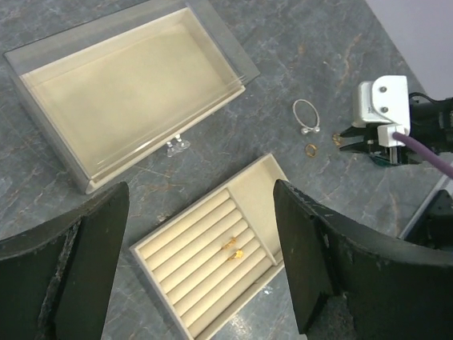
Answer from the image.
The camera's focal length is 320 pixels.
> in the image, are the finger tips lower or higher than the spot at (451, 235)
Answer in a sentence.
The finger tips are higher in the image.
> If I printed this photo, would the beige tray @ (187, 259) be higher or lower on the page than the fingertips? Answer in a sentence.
In the photo, the beige tray @ (187, 259) appears lower than the fingertips.
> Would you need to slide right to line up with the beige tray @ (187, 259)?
nope
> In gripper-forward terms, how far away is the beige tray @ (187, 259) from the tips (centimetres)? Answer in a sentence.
Counting only the direction the gripper points, the beige tray @ (187, 259) is ahead of the jaw tips by 5.7 cm.
